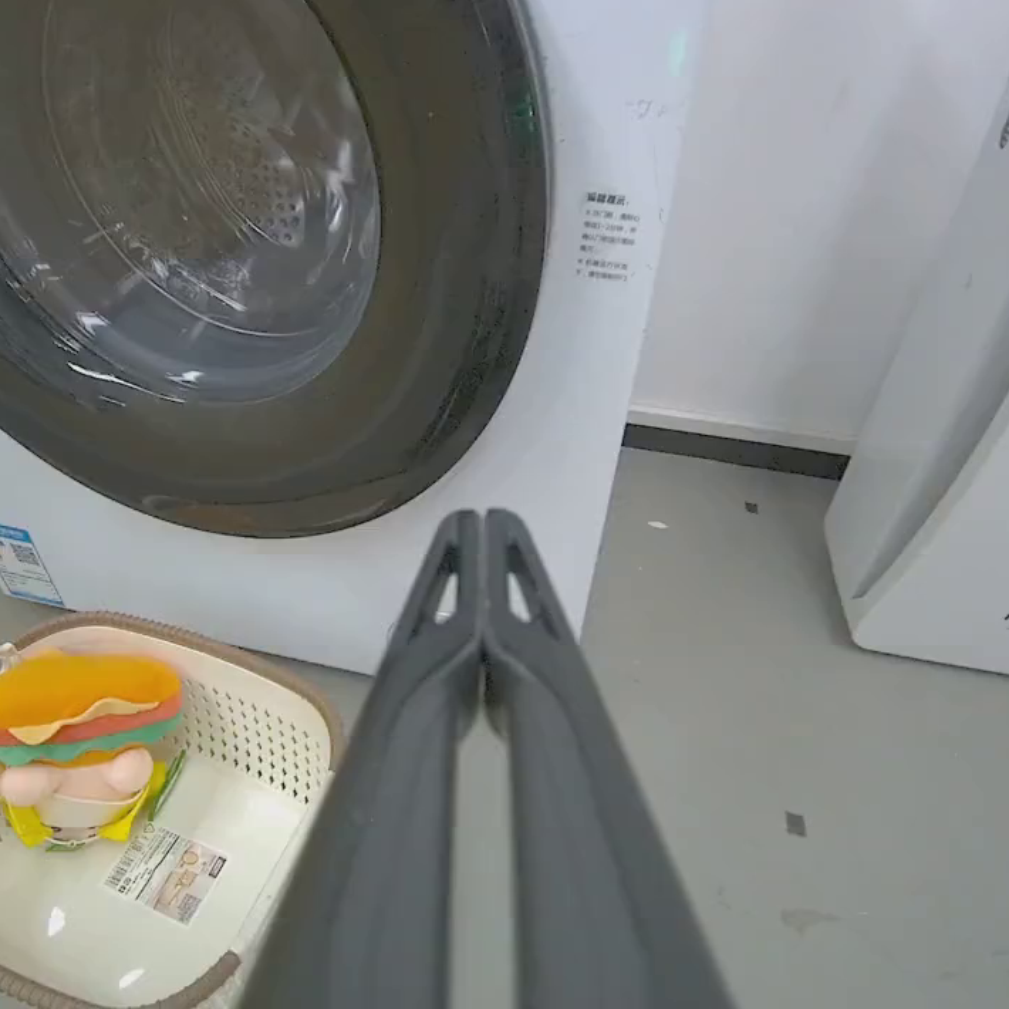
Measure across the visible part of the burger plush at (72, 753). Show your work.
Physical span ≈ 15.2 cm
Opposite edges: (69, 844), (77, 653)
Apparent span = √((77 - 69)² + (844 - 653)²) = 191 px
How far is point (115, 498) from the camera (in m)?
0.56
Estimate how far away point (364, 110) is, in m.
0.35
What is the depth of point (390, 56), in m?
0.32
